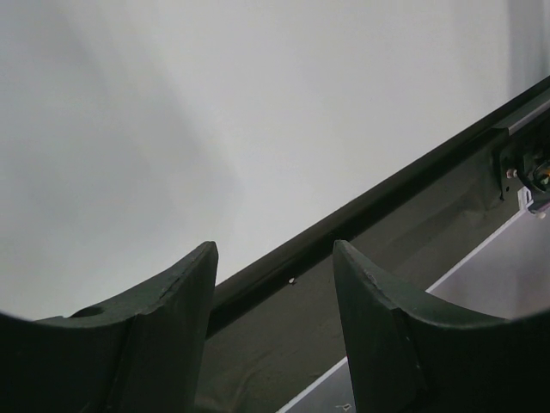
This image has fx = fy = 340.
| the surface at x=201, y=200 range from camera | 24 cm |
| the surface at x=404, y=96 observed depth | 30 cm |
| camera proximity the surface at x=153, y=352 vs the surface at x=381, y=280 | The surface at x=153, y=352 |
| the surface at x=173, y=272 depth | 11 cm |
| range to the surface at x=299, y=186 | 27 cm |
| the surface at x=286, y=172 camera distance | 27 cm |
